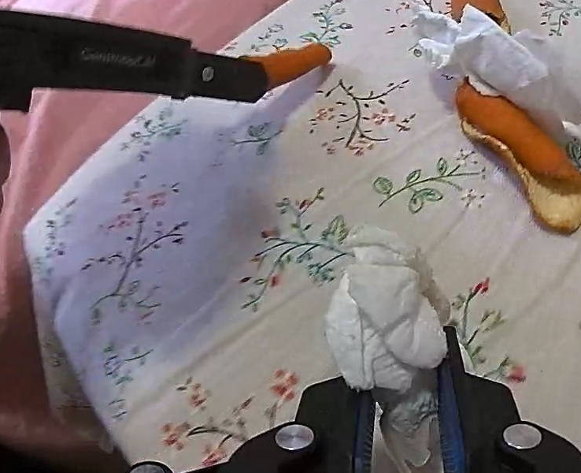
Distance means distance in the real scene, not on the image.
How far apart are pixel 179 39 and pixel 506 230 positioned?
0.410 ft

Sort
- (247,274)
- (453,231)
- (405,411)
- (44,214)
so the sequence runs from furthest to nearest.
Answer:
(44,214)
(247,274)
(453,231)
(405,411)

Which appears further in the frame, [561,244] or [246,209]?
[246,209]

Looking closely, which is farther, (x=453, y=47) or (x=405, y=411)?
(x=453, y=47)

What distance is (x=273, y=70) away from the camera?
0.673 feet

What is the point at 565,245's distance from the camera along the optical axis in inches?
5.78

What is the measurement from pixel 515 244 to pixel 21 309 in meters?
0.293

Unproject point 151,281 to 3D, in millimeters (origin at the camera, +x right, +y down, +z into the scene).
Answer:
(-60, 19, 200)

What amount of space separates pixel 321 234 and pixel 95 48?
4.22 inches

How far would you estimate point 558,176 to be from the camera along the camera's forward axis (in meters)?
0.149

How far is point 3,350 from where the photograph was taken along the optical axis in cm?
28.7

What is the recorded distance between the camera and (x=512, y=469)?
2.56 inches

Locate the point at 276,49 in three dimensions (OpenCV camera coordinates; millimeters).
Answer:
(-11, -108, 269)

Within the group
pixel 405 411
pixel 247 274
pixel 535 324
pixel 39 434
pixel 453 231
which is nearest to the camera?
pixel 405 411

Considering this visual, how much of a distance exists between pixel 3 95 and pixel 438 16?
0.162m

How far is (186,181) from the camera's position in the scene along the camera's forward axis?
22.9 cm

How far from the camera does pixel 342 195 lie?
0.193 meters

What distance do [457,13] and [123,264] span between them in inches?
8.01

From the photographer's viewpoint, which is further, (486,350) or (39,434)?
(39,434)

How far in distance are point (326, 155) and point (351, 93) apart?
0.041m

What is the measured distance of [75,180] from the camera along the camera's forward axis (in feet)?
0.864

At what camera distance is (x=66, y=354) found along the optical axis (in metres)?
0.205

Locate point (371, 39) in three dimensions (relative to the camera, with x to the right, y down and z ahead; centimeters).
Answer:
(4.1, -10.8, 24.8)
